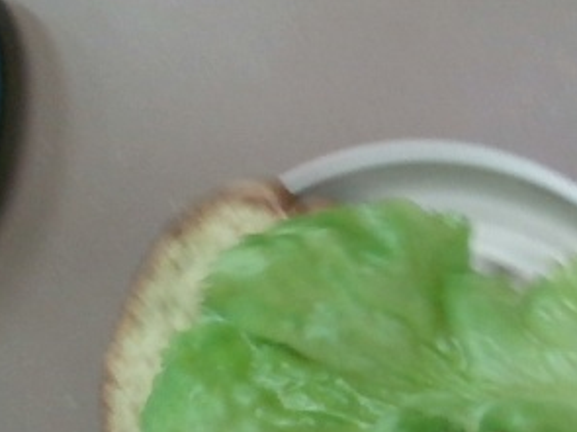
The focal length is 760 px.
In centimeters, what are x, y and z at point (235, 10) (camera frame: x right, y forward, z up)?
(-1.9, 30.0, 7.9)

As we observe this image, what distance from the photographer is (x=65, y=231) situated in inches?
12.88

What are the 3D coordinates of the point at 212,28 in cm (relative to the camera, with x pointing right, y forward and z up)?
(-2.8, 30.5, 7.3)

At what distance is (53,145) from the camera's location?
34.4 cm

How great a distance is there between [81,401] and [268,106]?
131mm

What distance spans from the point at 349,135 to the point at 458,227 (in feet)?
0.265

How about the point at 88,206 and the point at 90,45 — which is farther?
the point at 90,45

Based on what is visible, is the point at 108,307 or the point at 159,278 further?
the point at 108,307

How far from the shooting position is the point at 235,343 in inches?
7.26

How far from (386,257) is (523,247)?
0.148ft

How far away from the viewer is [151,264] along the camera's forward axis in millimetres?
233

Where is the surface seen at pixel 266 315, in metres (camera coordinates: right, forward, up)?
(-0.004, 0.179, -0.023)

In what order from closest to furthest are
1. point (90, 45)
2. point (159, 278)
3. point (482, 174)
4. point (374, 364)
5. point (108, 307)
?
1. point (374, 364)
2. point (482, 174)
3. point (159, 278)
4. point (108, 307)
5. point (90, 45)

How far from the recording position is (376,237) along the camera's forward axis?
18.1 centimetres

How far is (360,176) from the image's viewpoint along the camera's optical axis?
0.221 m

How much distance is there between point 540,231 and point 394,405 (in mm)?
65

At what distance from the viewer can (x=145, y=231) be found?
11.82 inches

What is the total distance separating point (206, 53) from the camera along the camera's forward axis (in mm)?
303

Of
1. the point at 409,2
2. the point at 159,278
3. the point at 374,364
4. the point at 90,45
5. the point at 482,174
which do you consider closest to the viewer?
the point at 374,364

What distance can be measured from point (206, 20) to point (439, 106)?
0.114m

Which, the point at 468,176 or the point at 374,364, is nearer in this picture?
the point at 374,364

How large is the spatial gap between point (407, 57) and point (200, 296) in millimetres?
102

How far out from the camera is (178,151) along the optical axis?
30.0 centimetres
